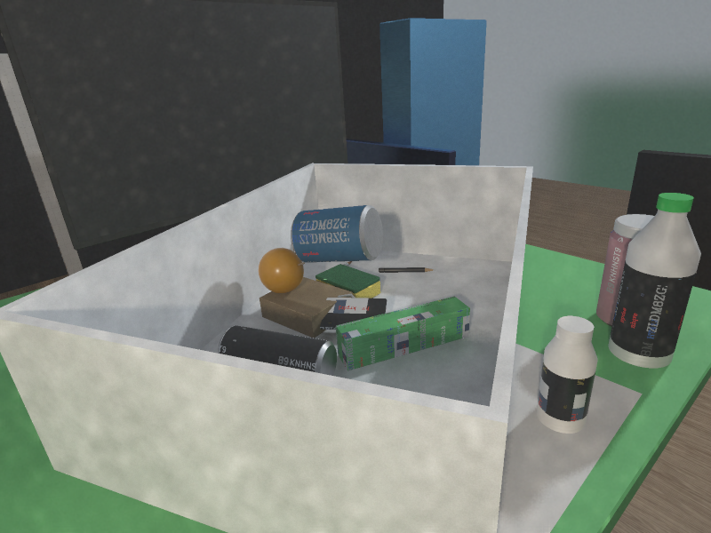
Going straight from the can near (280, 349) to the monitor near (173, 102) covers 52 cm.
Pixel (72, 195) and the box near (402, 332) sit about 57 cm from each other.
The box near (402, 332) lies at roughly 54 cm from the camera.
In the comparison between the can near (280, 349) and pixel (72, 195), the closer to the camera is the can near (280, 349).
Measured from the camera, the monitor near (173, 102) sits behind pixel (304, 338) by 27 cm.
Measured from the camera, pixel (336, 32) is 97 cm away.
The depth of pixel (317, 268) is 82 cm.
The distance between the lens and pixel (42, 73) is 65 cm.
